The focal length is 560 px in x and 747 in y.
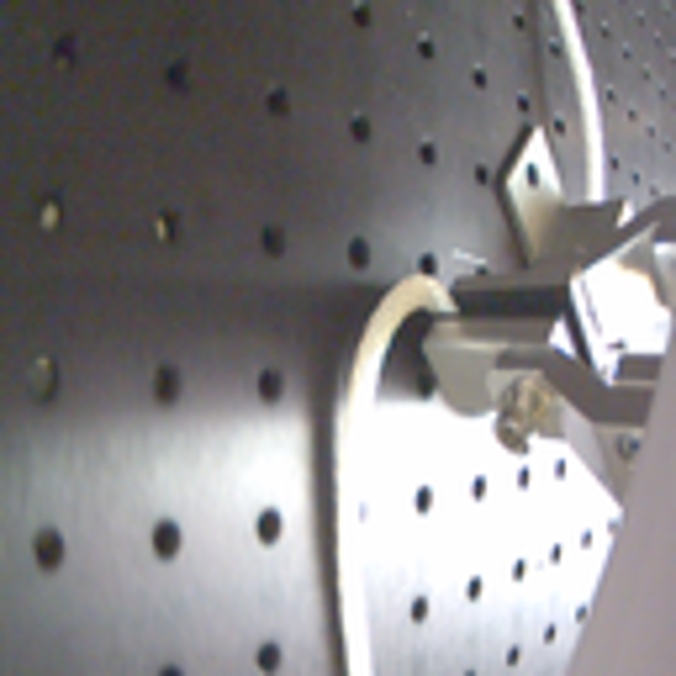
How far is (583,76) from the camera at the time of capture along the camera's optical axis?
0.199 m

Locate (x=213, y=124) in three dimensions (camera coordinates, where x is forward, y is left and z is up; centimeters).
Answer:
(11.6, 2.6, 3.5)

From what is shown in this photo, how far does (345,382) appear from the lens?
13.6 cm

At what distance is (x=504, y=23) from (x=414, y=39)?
48 mm

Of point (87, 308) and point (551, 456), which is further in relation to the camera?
point (551, 456)

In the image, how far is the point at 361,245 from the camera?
148 millimetres

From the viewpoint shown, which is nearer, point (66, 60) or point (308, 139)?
point (66, 60)

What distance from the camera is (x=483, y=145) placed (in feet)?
0.553

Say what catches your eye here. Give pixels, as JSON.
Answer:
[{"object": "cable", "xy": [351, 425]}]

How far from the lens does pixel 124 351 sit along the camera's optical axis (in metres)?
0.105

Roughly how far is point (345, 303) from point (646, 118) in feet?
0.696

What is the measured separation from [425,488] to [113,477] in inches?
3.44

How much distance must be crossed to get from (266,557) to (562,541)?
0.127 meters

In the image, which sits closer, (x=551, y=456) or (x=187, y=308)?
(x=187, y=308)

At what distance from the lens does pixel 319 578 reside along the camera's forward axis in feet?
0.430

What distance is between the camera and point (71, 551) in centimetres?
9.7

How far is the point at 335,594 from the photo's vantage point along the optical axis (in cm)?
13.4

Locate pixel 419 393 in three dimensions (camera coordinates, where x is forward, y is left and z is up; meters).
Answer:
(0.151, -0.023, -0.010)
